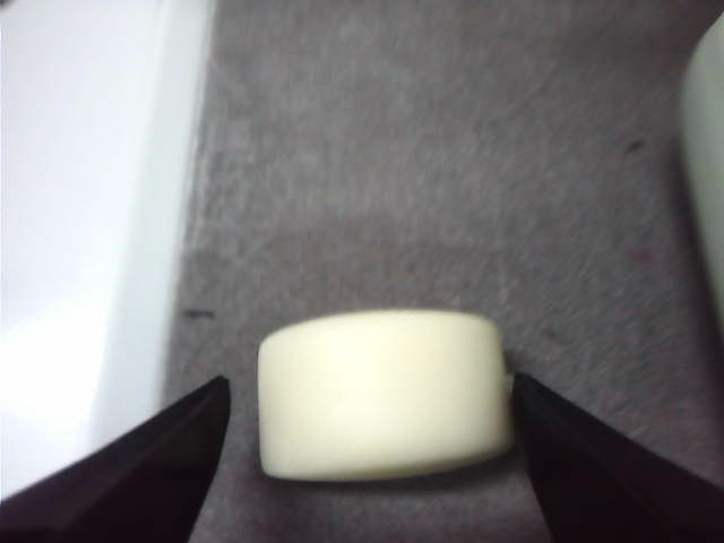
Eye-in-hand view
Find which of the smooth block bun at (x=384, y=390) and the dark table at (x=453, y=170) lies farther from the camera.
dark table
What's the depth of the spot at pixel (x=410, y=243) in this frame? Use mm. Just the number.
163
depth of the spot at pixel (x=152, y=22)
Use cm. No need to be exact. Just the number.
19
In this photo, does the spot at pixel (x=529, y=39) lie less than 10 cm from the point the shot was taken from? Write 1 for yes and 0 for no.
0
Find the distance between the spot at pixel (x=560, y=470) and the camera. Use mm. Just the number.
97
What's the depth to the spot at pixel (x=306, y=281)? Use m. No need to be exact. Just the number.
0.16
